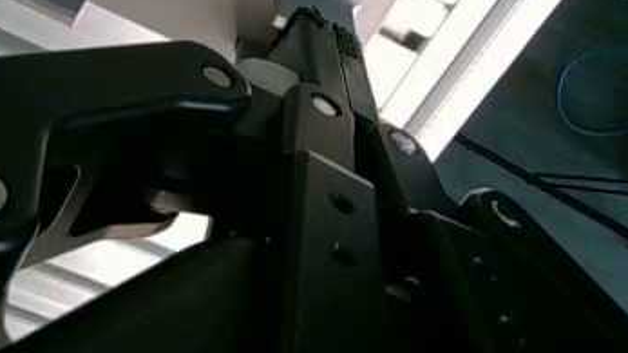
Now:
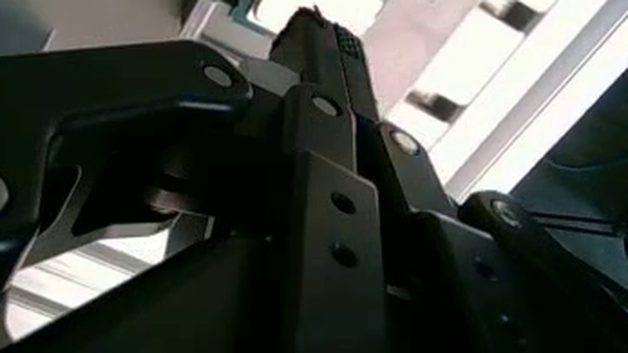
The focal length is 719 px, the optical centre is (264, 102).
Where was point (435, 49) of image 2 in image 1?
out of view
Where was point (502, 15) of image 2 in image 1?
out of view
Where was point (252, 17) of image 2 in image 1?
out of view
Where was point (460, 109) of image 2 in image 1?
out of view
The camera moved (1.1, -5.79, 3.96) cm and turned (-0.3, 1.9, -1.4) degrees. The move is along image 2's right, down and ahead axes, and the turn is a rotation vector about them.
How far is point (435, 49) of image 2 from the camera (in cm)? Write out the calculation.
Same point in image 1: out of view, so can't triangulate
Depth by eye ≈ 22.4 cm
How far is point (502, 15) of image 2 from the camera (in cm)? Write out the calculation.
Same point in image 1: out of view, so can't triangulate
Depth by eye ≈ 22.6 cm
